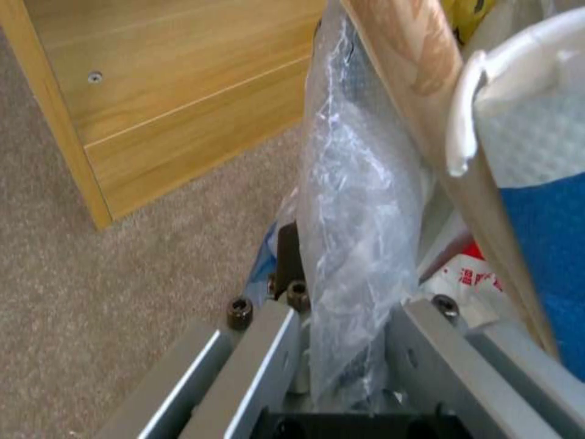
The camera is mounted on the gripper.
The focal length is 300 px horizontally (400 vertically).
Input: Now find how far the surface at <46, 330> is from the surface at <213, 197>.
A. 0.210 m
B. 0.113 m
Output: A
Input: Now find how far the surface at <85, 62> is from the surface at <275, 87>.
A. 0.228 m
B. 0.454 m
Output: A
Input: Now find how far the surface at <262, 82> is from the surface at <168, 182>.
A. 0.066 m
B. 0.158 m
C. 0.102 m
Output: B
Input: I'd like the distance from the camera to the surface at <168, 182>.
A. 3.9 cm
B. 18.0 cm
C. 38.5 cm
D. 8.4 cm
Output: C
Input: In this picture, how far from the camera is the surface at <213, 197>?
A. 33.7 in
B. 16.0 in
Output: B
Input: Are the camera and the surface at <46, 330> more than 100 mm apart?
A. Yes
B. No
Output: A
